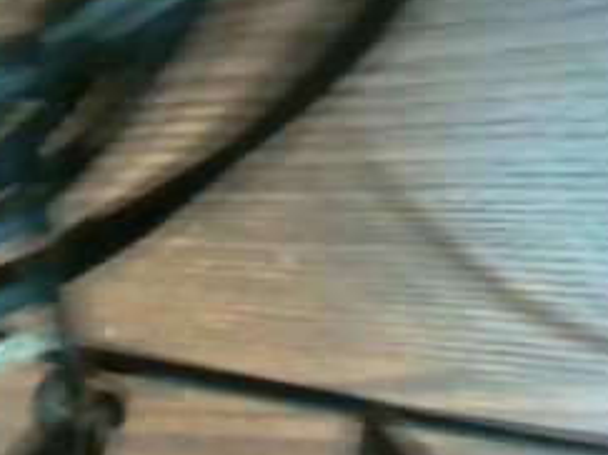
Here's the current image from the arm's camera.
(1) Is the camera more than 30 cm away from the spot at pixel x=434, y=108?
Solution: no
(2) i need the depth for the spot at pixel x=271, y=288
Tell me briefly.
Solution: Depth: 18.5 cm.
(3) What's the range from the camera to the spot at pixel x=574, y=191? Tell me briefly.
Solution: About 14.1 cm.
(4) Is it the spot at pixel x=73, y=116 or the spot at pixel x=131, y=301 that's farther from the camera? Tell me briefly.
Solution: It would be the spot at pixel x=131, y=301.
